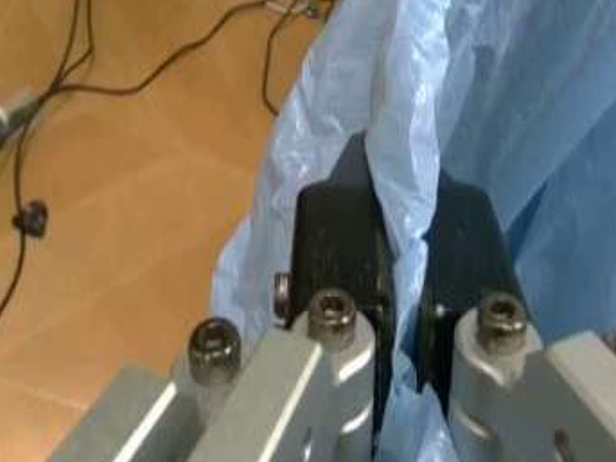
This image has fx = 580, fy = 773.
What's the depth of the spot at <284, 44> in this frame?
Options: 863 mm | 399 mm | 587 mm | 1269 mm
1269 mm
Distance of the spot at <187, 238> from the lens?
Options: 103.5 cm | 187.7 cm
103.5 cm
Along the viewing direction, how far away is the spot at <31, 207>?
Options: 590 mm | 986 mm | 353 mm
986 mm
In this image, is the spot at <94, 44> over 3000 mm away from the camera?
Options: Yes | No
No
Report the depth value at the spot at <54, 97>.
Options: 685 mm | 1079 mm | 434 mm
1079 mm
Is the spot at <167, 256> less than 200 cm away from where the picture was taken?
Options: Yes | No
Yes
